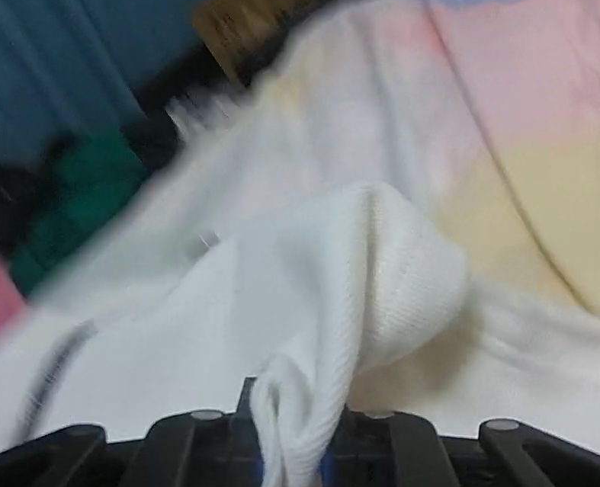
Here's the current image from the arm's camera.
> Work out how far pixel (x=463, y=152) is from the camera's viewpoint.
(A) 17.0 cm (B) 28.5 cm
B
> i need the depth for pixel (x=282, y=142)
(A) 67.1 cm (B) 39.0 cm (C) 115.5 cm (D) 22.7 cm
B
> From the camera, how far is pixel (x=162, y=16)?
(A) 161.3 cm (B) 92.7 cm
A
